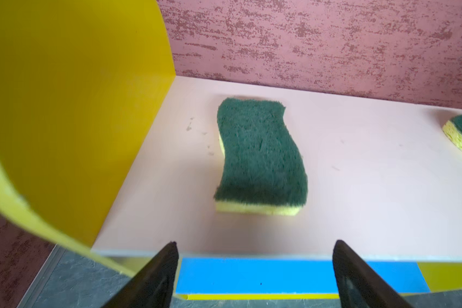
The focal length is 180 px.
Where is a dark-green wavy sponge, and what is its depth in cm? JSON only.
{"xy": [261, 154], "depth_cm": 15.1}
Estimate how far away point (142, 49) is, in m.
0.16
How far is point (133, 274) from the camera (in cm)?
17.7
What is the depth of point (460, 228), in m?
0.16
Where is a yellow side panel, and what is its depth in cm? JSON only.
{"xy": [80, 98], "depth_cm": 10.3}
